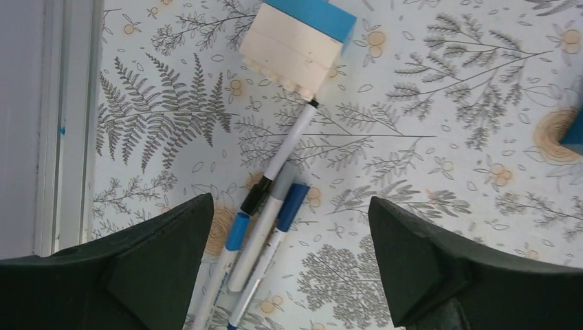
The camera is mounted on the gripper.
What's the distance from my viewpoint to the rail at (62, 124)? ~0.269 meters
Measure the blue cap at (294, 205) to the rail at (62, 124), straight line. ~0.227 meters
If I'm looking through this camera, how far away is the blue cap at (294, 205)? ~0.233 meters
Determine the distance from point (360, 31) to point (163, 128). ~0.180 meters
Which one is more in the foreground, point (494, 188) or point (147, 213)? point (494, 188)
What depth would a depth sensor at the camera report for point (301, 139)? ~0.240 meters
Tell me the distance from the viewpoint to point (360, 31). ~0.229 meters
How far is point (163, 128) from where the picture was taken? ~0.252 meters
